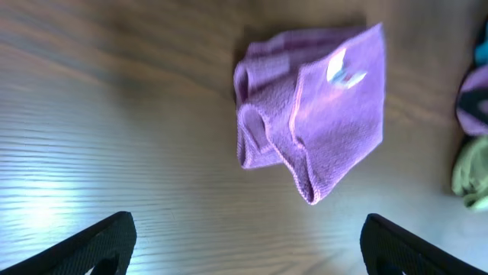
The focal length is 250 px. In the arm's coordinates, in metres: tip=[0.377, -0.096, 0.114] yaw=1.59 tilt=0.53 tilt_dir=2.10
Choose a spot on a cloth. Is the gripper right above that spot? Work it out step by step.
Cloth: at (310, 103)
Spot straight below the gripper: (175, 151)
Offset right in the picture ≈ 0.108 m
Offset up in the picture ≈ 0.039 m
Picture right, in the arm's axes = (cos(yaw), sin(yaw)) = (cos(1.59), sin(1.59)) = (-0.019, 1.000)
Picture up, in the arm's axes = (-sin(yaw), cos(yaw)) = (-1.000, -0.019)
Move = offset right × picture right + offset up × picture up = 0.108 × (-0.019, 1.000) + 0.039 × (-1.000, -0.019) = (-0.041, 0.107) m
Target = tip + move = (0.377, -0.096) + (-0.041, 0.107) = (0.336, 0.011) m
Length of the move = √((-0.041)² + 0.107²) = 0.115 m
Lined up (within 0.02 m)? 0.115 ≥ 0.02, so no
